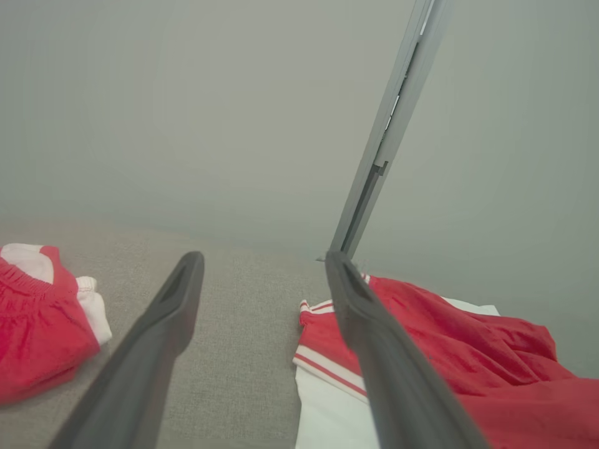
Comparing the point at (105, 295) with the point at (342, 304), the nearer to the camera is the point at (342, 304).
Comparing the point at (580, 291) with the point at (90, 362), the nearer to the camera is the point at (90, 362).
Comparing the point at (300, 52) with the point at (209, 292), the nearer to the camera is the point at (209, 292).
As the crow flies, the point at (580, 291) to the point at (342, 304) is 113.6 centimeters.
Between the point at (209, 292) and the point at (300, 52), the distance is 50.4 centimeters.
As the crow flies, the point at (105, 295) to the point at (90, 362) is 8.1 centimeters.
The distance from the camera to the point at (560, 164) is 74.4 centimeters.
